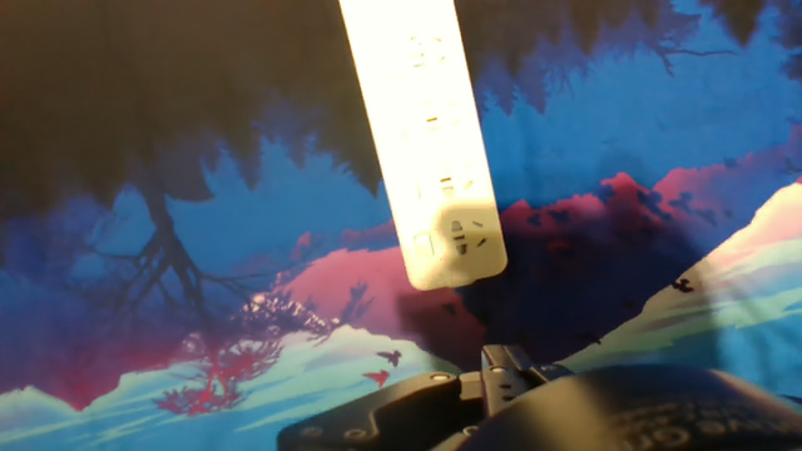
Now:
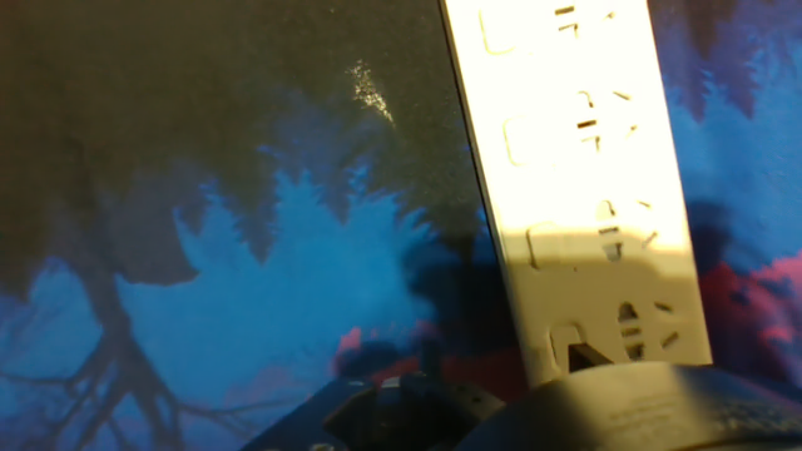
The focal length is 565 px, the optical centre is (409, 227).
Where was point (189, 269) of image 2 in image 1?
[209, 193]
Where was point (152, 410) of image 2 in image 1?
[185, 276]
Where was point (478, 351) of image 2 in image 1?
[380, 248]
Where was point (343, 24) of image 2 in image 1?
[302, 50]
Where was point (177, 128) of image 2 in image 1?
[202, 108]
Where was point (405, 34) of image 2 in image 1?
[338, 57]
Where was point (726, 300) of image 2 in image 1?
[526, 223]
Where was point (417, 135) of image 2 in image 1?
[345, 118]
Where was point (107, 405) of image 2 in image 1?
[158, 272]
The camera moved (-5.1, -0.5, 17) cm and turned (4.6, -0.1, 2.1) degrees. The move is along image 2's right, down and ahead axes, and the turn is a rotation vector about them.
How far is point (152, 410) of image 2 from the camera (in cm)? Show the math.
Same point in image 1: (185, 276)
Lens distortion: small
With the camera's turn undone = (185, 276) rotated by (-4.6, 0.1, -2.1) degrees = (187, 330)
Disparity in y = 330 - 410 = -80 px
Pixels from centre = 330 - 227 = 103 px
Depth = (focal length * move down - pixels from centre * move ahead) / disparity = (565 * (-0.5) - 103 * 17) / (-80) = (-282.5 - 1751) / (-80) = -2033.5 / (-80) = 25.4 cm
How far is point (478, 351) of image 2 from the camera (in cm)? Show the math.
Same point in image 1: (380, 248)
Lens distortion: small
With the camera's turn undone = (380, 248) rotated by (-4.6, 0.1, -2.1) degrees = (382, 295)
Disparity in x = 382 - 478 = -96 px
Pixels from centre = 382 - 409 = -27 px
Depth = (focal length * move right - pixels from centre * move ahead) / disparity = (565 * (-5.1) - (-27) * 17) / (-96) = (-2881.5 - (-459)) / (-96) = -2422.5 / (-96) = 25.2 cm
